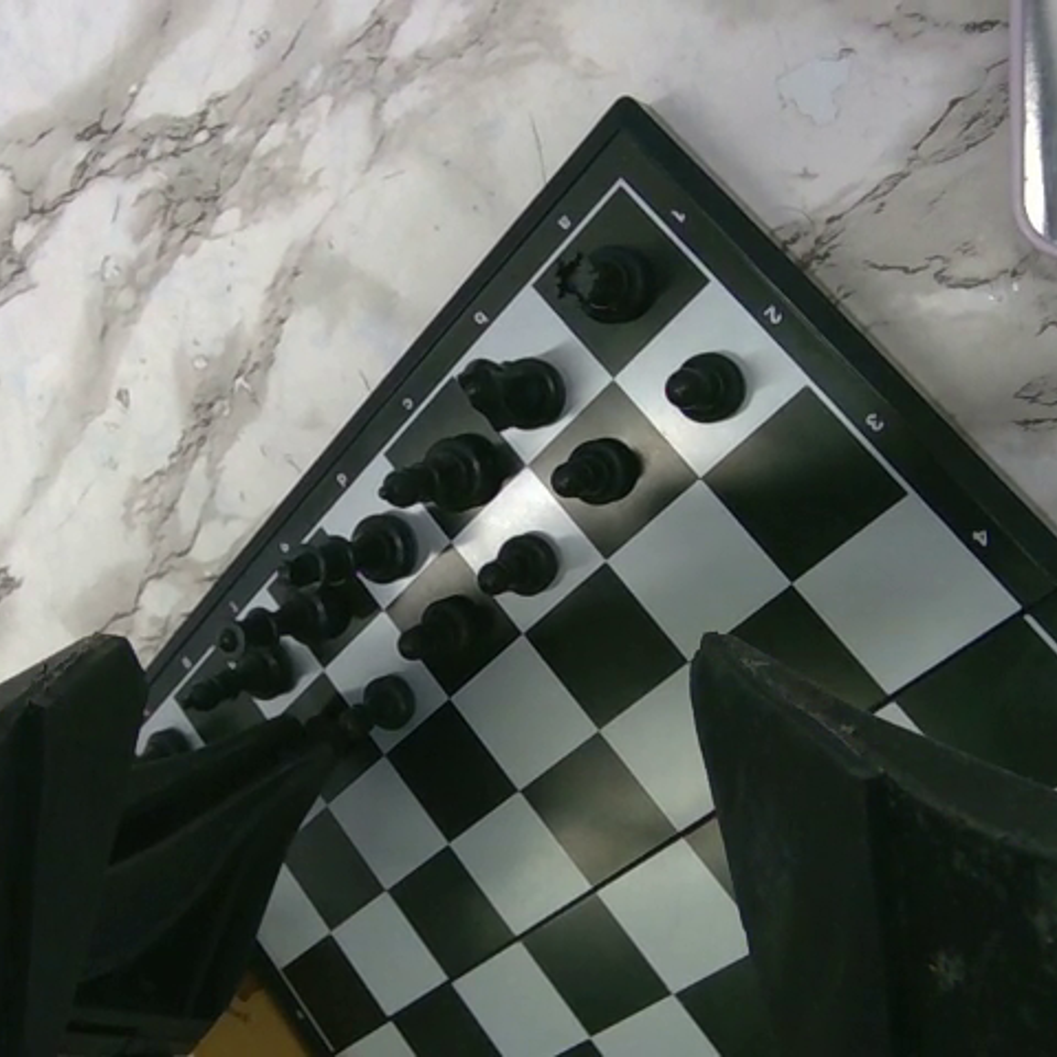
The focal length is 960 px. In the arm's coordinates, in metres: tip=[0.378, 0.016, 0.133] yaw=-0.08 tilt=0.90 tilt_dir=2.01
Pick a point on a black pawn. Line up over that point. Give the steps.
Black pawn: at (600, 474)
Going straight down, the gripper lands at: (645, 567)
Error right in the image: about -0.008 m
Error up in the image: about 0.022 m
Image right, in the arm's axes = (cos(yaw), sin(yaw)) = (cos(-0.08), sin(-0.08)) = (0.997, -0.080)
Image up, in the arm's axes = (-sin(yaw), cos(yaw)) = (0.080, 0.997)
Move = error right * image right + error up * image up = -0.008 * (0.997, -0.080) + 0.022 * (0.080, 0.997) = (-0.006, 0.023) m
Goal = tip + move = (0.378, 0.016) + (-0.006, 0.023) = (0.372, 0.039) m
Length of the move = sqrt((-0.006)^2 + 0.023^2) = 0.024 m
Lined up to begin with (within 0.02 m)? 0.024 >= 0.02, so no
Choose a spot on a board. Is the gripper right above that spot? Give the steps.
Board: at (500, 919)
Going straight down, the gripper lands at: (645, 567)
Error right in the image: about -0.043 m
Error up in the image: about -0.106 m
Image right, in the arm's axes = (cos(yaw), sin(yaw)) = (cos(-0.08), sin(-0.08)) = (0.997, -0.080)
Image up, in the arm's axes = (-sin(yaw), cos(yaw)) = (0.080, 0.997)
Move = error right * image right + error up * image up = -0.043 * (0.997, -0.080) + (-0.106) * (0.080, 0.997) = (-0.051, -0.102) m
Goal = tip + move = (0.378, 0.016) + (-0.051, -0.102) = (0.327, -0.086) m
Length of the move = sqrt((-0.051)^2 + (-0.102)^2) = 0.114 m
Lined up (within 0.02 m)? 0.114 >= 0.02, so no
